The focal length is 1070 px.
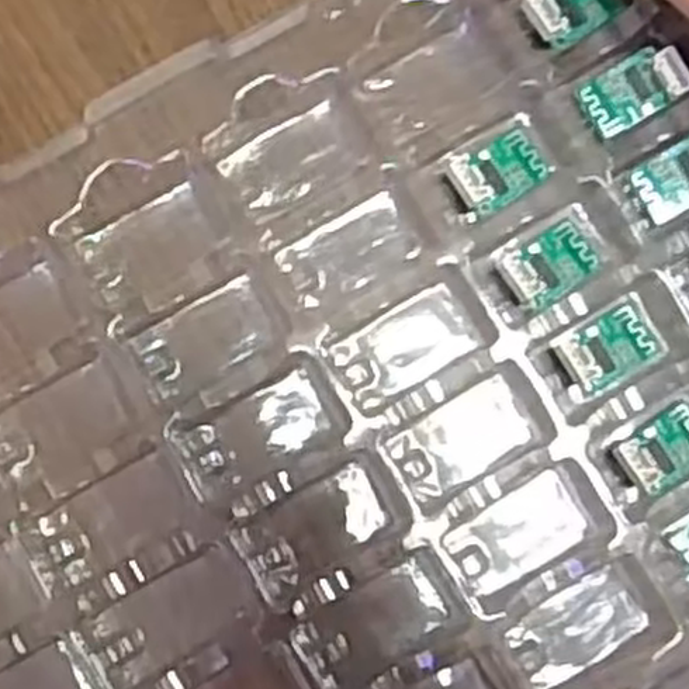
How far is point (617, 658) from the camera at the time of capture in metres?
0.291

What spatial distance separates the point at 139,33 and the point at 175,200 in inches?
1.93

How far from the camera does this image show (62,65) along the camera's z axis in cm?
30.3

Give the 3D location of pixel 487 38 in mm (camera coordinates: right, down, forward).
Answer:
(40, -86, 306)

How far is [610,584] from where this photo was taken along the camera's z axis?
289mm

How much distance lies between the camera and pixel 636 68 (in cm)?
30.3

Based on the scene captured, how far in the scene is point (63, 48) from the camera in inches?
11.94

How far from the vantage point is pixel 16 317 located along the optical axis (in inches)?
11.56

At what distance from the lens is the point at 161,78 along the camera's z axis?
29.7cm

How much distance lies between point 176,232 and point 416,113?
2.95 inches

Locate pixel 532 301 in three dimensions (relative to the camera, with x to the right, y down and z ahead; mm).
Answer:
(52, -12, 295)

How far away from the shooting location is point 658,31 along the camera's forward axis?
0.306m

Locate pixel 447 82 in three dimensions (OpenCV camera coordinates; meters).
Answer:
(0.029, -0.074, 0.305)

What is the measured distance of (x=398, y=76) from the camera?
1.001 feet
